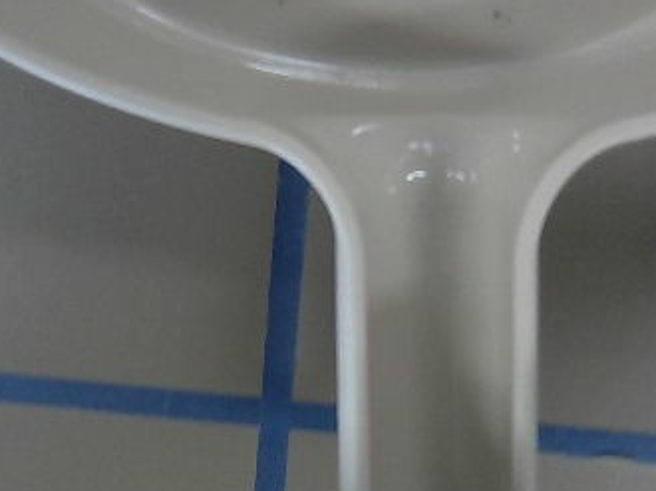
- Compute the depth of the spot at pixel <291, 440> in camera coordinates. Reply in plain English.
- Looking through the camera, the spot at pixel <291, 440> is about 297 millimeters away.
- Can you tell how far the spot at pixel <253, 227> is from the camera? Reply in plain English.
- The picture puts the spot at pixel <253, 227> at a depth of 288 millimeters.
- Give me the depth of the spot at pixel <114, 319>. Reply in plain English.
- The spot at pixel <114, 319> lies at roughly 293 millimeters from the camera.
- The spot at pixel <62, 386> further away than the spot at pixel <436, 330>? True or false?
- true
